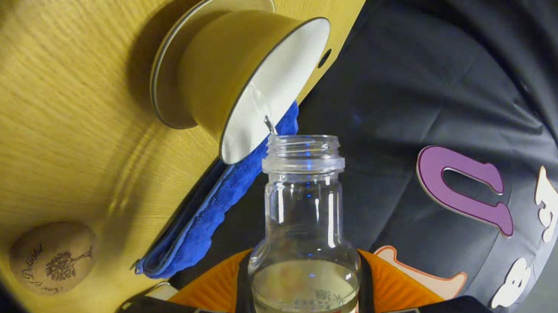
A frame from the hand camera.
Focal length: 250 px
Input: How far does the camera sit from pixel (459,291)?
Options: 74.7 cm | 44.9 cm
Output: 44.9 cm
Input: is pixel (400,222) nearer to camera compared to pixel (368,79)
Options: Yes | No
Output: Yes
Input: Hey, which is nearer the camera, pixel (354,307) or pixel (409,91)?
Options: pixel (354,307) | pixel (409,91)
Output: pixel (354,307)
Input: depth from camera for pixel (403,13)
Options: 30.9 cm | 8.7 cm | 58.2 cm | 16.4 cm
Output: 58.2 cm
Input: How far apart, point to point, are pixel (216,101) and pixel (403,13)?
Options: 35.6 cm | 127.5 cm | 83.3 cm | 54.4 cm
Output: 83.3 cm
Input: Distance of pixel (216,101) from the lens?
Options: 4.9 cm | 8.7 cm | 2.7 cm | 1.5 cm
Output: 8.7 cm
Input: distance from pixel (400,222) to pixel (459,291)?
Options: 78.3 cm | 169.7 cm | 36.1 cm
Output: 36.1 cm
